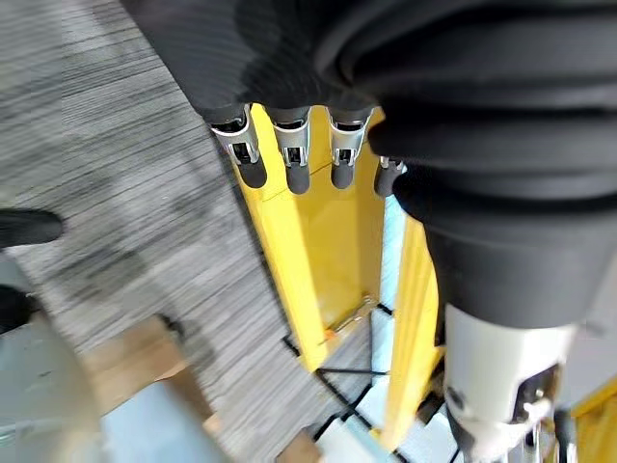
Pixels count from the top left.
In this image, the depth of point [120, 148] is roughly 0.57 metres.
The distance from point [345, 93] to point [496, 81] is 0.04 metres.
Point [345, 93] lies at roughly 0.08 metres from the camera.
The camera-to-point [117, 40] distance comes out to 0.51 metres.
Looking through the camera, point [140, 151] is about 0.60 metres away.
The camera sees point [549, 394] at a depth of 0.08 metres.
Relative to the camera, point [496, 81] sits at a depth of 0.04 metres.
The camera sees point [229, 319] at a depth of 0.96 metres.
